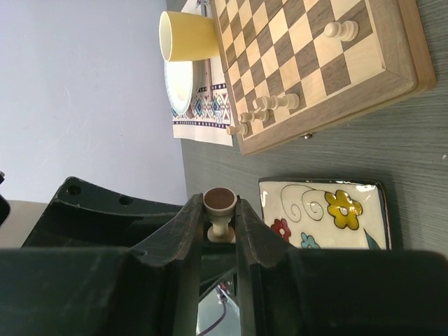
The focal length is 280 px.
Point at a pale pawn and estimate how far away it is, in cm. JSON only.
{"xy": [346, 31], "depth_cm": 22.9}
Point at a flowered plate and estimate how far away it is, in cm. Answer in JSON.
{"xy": [316, 213], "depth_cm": 33.0}
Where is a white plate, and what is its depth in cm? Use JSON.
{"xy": [183, 75], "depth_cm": 69.0}
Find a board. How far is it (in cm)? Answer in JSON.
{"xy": [277, 52], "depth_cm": 32.9}
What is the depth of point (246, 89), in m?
0.410
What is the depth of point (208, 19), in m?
0.481
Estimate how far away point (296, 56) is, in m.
0.301
